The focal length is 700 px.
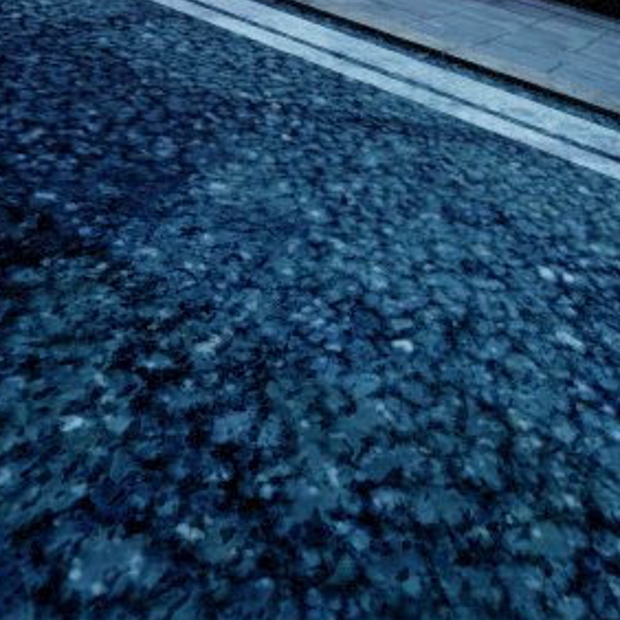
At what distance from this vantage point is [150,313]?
1.29 metres

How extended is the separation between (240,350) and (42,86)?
1211mm

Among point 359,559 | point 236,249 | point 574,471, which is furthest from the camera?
point 236,249

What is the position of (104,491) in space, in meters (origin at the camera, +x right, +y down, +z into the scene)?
(-0.26, 0.22, 0.99)

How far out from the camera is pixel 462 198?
1956 millimetres

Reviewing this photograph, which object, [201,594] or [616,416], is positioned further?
[616,416]

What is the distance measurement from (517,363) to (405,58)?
87.8 inches

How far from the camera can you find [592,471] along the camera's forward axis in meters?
1.21

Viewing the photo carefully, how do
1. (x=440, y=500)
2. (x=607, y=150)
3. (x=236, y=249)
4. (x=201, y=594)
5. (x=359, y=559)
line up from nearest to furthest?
(x=201, y=594), (x=359, y=559), (x=440, y=500), (x=236, y=249), (x=607, y=150)

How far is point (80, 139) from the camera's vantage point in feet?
5.78

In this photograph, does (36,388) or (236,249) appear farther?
(236,249)

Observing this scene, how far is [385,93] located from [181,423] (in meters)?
1.86

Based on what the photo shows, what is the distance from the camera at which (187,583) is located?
922 millimetres

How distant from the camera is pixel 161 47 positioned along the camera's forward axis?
2.49 metres

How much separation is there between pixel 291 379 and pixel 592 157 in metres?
1.77

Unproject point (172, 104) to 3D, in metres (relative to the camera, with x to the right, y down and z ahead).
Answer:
(-0.42, -0.63, 2.07)

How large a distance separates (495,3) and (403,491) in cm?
485

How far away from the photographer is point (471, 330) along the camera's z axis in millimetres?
1453

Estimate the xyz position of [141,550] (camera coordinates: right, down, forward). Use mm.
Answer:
(-202, 276, 941)

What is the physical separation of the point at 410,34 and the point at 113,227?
98.3 inches

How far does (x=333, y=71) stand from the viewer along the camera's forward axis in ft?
8.82

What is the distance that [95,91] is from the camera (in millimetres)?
2031

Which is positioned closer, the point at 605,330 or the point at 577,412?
the point at 577,412
